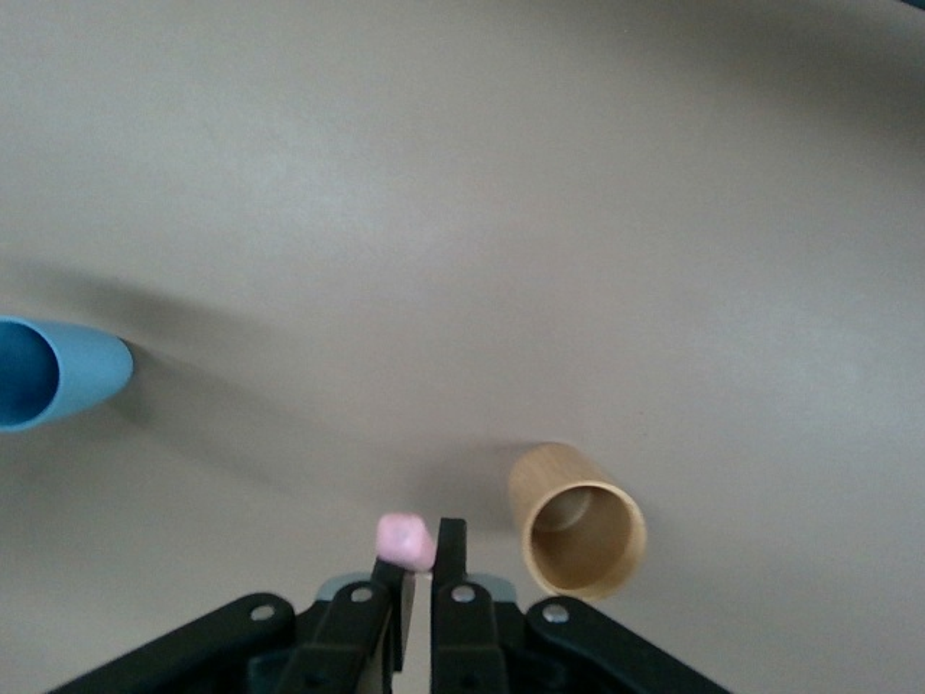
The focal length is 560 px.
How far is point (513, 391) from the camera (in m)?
0.484
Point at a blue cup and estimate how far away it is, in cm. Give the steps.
Location: (75, 375)
Opposite edges: (66, 324), (66, 415)
Size in the image = 415 - 324 = 91 px
Physical size ≈ 6.9 cm
Depth = focal length × physical size / size in the image = 560 × 6.9 / 91 = 42.5 cm
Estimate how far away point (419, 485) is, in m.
0.487
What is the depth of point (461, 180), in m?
0.476
